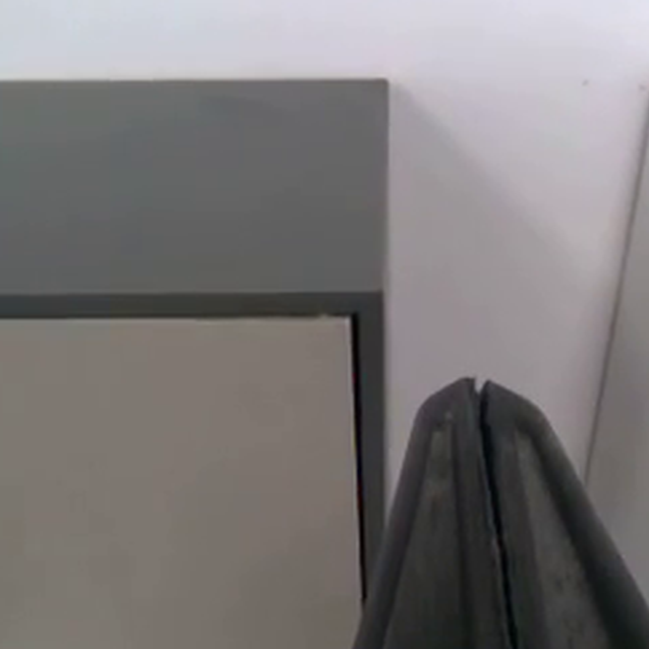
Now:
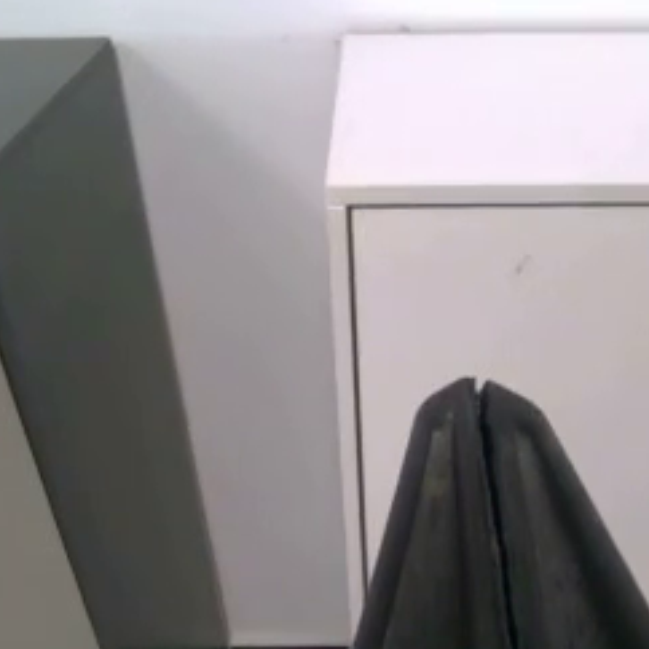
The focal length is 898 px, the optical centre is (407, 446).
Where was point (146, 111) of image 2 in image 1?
[409, 161]
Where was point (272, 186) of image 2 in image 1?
[535, 244]
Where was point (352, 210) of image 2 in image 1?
out of view
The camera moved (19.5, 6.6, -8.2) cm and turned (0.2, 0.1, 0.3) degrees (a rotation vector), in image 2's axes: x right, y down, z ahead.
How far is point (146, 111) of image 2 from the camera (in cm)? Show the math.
Match in image 1: (409, 161)
Lens distortion: small
Corrected for the turn = (409, 161) rotated by (-0.2, -0.1, -0.3) degrees = (406, 164)
Parallax in x = 406 - 146 = 260 px
Pixels from centre = 406 - 407 = -1 px
Depth = (focal length * move right - pixels from centre * move ahead) / parallax = (898 * 19.5 - (-1) * (-8.2)) / 260 = (17511 - 8.2) / 260 = 17502.8 / 260 = 67.3 cm
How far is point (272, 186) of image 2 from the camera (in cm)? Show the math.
Match in image 1: (535, 244)
Lens distortion: small
Corrected for the turn = (535, 244) rotated by (-0.2, -0.1, -0.3) degrees = (532, 247)
Parallax in x = 532 - 272 = 260 px
Pixels from centre = 532 - 407 = 125 px
Depth = (focal length * move right - pixels from centre * move ahead) / parallax = (898 * 19.5 - 125 * (-8.2)) / 260 = (17511 - (-1025)) / 260 = 18536 / 260 = 71.3 cm
